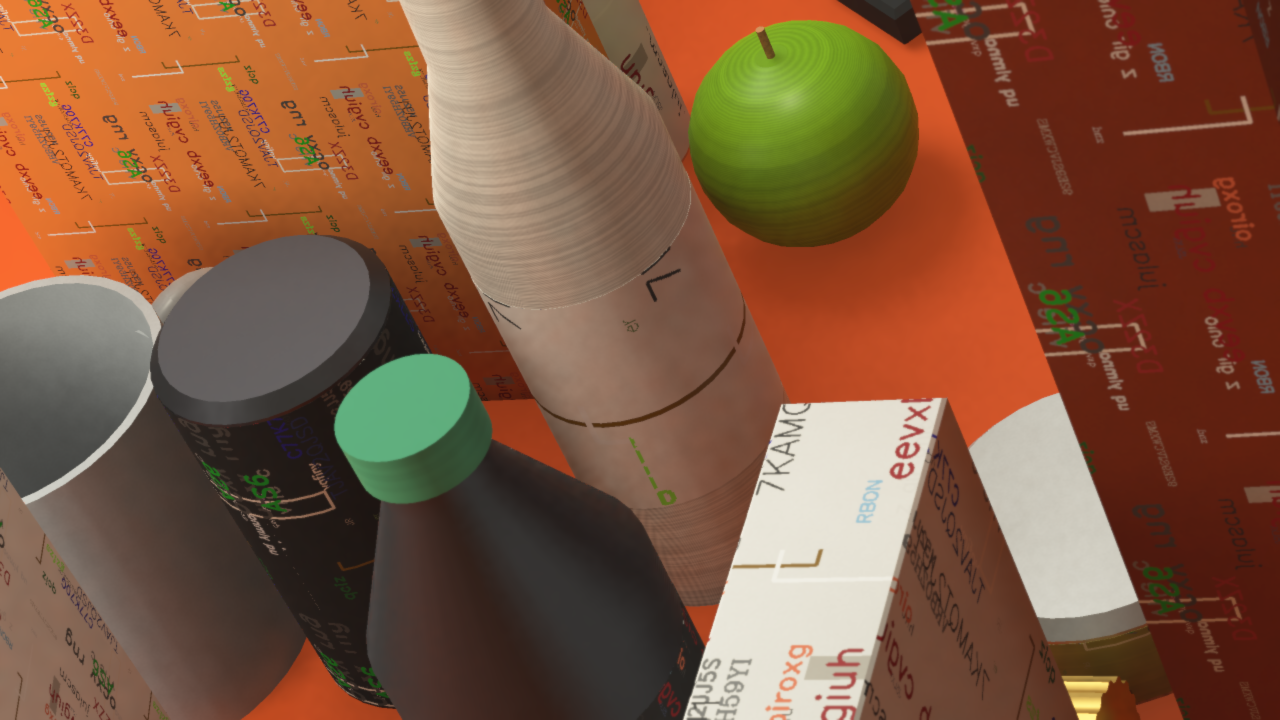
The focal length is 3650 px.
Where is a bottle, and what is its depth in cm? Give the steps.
Pixel: (504, 569)
Endpoints: (374, 562), (641, 523)
Size in pixels = sqrt((641 - 374)^2 + (562 - 523)^2) = 270 px
True size: about 5.9 cm
Distance from the camera = focal length * true size / size in pixels = 3650 * 5.9 / 270 = 79.8 cm
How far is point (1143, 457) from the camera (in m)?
0.708
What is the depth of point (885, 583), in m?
0.706
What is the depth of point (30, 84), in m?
1.003
